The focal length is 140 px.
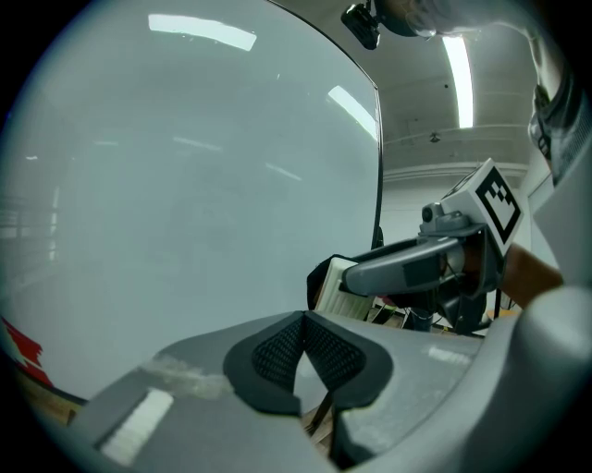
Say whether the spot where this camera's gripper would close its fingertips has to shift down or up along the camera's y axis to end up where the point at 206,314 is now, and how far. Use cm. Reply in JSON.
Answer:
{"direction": "down", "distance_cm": 2.5}

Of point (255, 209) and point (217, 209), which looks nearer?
point (217, 209)

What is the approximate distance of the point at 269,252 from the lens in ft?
0.49

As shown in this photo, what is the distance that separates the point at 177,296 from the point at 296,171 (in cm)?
18.5

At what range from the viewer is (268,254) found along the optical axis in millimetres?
150

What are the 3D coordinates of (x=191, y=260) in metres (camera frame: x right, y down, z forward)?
(-0.096, 0.021, 0.107)

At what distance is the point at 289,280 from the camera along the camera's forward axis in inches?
6.65

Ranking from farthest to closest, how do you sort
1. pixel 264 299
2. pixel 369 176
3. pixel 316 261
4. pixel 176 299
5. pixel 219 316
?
pixel 369 176, pixel 316 261, pixel 264 299, pixel 219 316, pixel 176 299

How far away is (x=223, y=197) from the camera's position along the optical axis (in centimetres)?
11.9

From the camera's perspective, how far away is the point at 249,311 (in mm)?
142

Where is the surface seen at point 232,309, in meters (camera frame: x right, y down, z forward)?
(-0.070, 0.077, 0.131)

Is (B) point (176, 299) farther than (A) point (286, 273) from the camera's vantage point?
No

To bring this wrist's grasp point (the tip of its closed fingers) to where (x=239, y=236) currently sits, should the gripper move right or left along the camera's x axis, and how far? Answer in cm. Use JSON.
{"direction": "left", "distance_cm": 6.6}

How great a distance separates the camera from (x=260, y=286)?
14.8cm

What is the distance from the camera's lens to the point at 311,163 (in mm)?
172

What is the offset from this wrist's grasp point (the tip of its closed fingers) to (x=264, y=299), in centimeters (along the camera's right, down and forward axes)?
(-4.7, 1.9, 4.2)

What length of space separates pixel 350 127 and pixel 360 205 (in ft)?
0.49

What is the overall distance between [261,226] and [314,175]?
0.330 feet

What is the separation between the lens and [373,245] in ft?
0.89

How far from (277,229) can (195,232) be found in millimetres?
82

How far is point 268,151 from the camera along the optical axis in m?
0.14

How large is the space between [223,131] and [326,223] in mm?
167

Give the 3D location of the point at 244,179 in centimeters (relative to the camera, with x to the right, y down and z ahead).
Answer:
(-5.3, -5.8, 12.8)

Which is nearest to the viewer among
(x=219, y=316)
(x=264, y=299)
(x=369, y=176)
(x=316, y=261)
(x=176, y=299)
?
(x=176, y=299)

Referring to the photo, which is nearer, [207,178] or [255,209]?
[207,178]

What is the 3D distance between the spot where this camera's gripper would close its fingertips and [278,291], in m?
0.06

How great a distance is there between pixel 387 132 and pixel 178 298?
2794 millimetres
